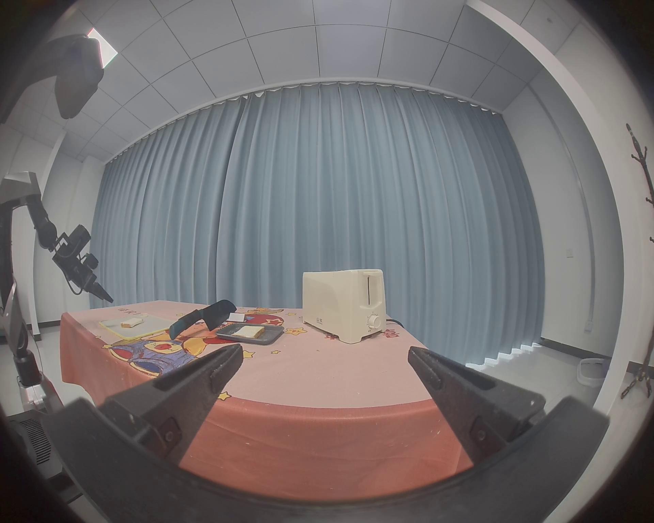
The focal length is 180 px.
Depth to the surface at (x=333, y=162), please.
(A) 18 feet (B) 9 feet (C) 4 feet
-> C
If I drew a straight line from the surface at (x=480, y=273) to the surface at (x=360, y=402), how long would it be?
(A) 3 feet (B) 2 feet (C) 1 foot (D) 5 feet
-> D
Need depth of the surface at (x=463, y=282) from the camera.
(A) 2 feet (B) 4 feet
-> B
